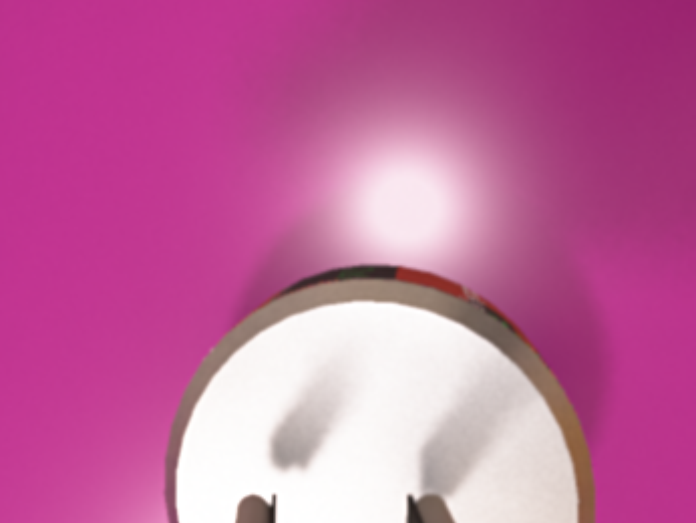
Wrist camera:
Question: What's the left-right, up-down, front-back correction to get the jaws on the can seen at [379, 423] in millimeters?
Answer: 8 millimeters to the right, 14 millimeters up and 9 millimeters forward to reach the can seen at [379, 423].

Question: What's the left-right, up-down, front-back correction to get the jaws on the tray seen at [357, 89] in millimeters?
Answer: 6 millimeters to the right, 82 millimeters up and 45 millimeters forward to reach the tray seen at [357, 89].

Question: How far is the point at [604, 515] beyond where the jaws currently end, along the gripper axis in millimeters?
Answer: 37 millimeters or so.

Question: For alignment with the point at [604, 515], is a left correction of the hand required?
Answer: no

